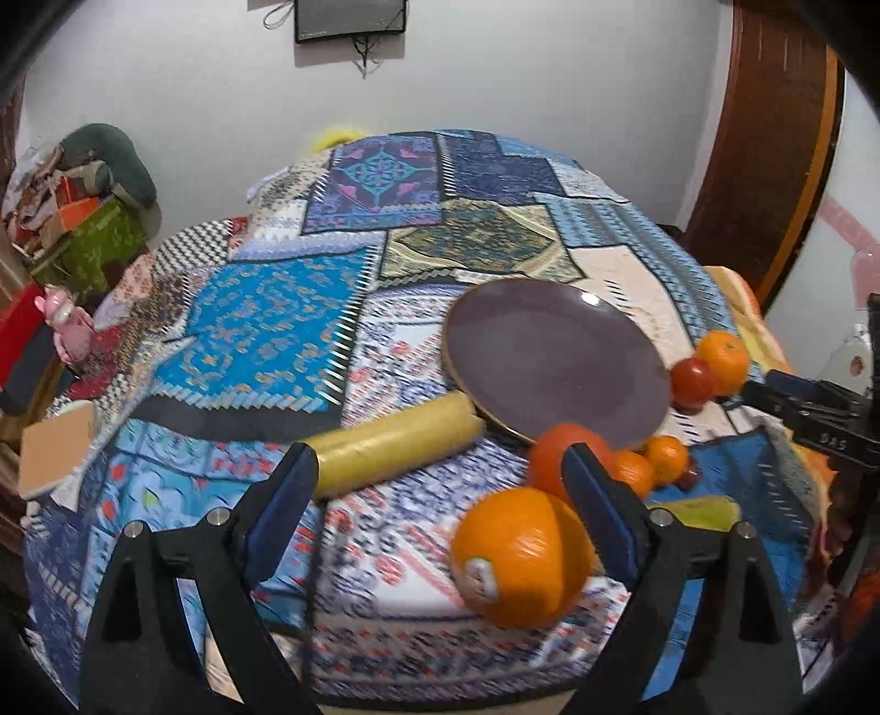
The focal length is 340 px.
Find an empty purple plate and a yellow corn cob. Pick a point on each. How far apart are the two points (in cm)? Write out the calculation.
Empty purple plate: at (556, 361), depth ≈ 26.0 cm
Yellow corn cob: at (397, 445), depth ≈ 17.4 cm
Difference in the image plane ≈ 12.3 cm
Depth difference = 26.0 − 17.4 = 8.6 cm
Total distance = √(difference in the image plane² + depth difference²) = √(12.3² + 8.6²) = 15.0 cm
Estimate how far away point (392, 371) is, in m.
0.25
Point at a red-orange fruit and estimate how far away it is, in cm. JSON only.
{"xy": [551, 451], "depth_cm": 14.9}
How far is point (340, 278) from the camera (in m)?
0.36
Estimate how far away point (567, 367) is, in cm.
25.6
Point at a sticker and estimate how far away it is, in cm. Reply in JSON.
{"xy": [481, 580], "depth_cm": 10.5}
